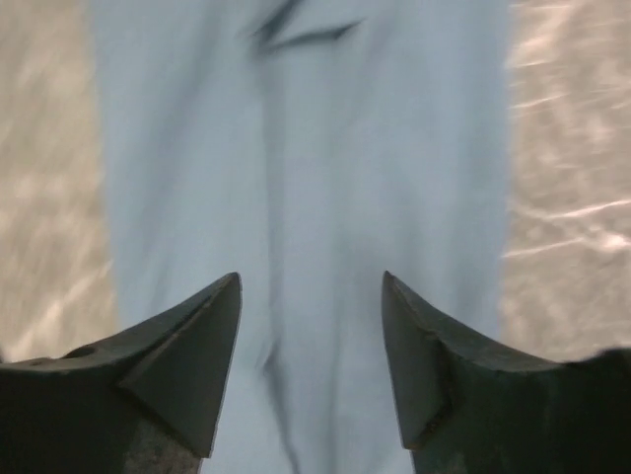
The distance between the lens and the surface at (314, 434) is 29.7 cm.
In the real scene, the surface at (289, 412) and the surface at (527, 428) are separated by 27.3 cm, point to point.
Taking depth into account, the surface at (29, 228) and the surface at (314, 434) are 25.6 cm apart.
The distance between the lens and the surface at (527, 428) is 4.7 cm.
